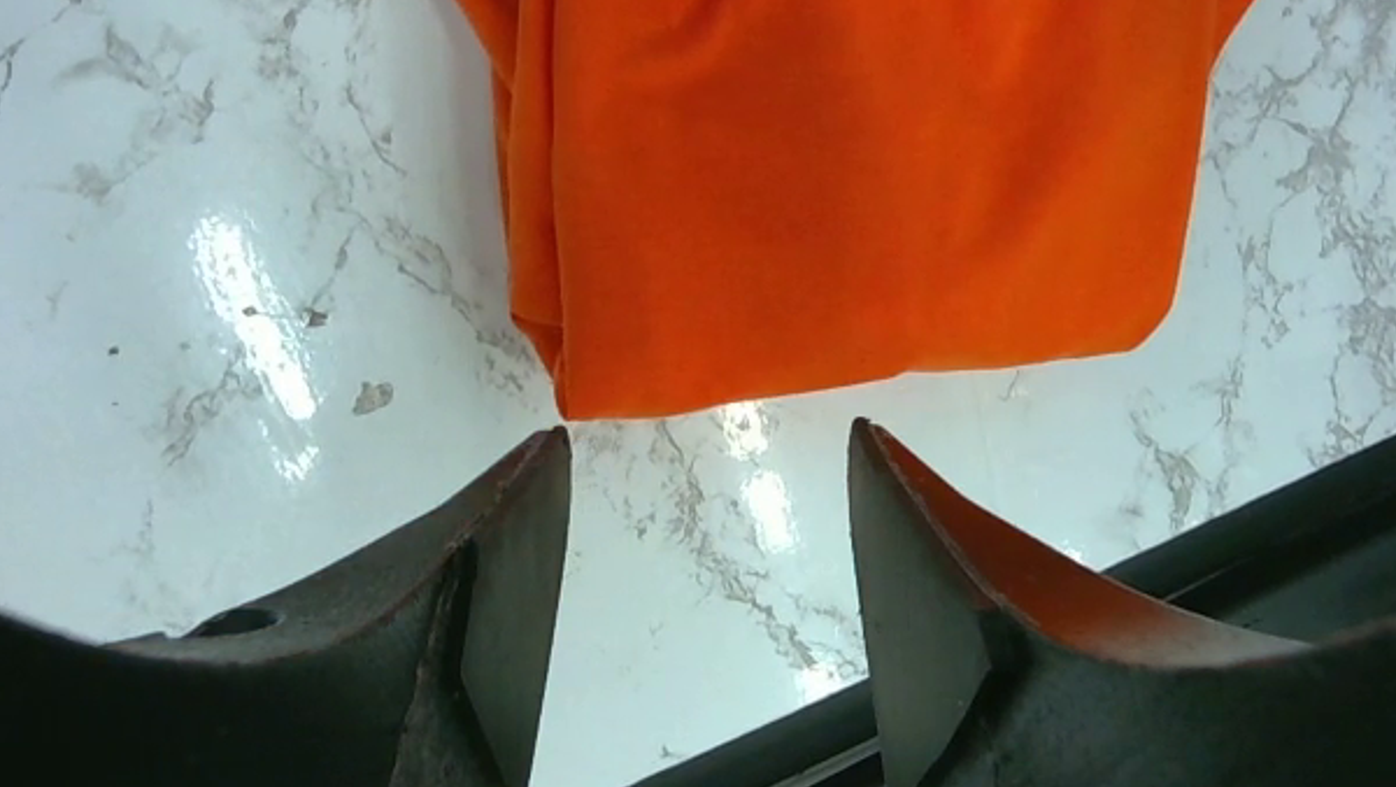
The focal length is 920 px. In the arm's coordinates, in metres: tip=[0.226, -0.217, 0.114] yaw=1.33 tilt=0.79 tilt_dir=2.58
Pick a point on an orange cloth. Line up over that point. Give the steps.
Orange cloth: at (855, 47)
Spot straight below the gripper: (627, 383)
Gap right in the image ≈ 0.055 m
Gap up in the image ≈ 0.075 m
Image right, in the arm's axes = (cos(yaw), sin(yaw)) = (cos(1.33), sin(1.33)) = (0.238, 0.971)
Image up, in the arm's axes = (-sin(yaw), cos(yaw)) = (-0.971, 0.238)
Move = gap right × image right + gap up × image up = 0.055 × (0.238, 0.971) + 0.075 × (-0.971, 0.238) = (-0.060, 0.071) m
Target = tip + move = (0.226, -0.217) + (-0.060, 0.071) = (0.166, -0.146) m
Length of the move = √((-0.060)² + 0.071²) = 0.093 m
Already lined up (within 0.02 m)? 0.093 ≥ 0.02, so no
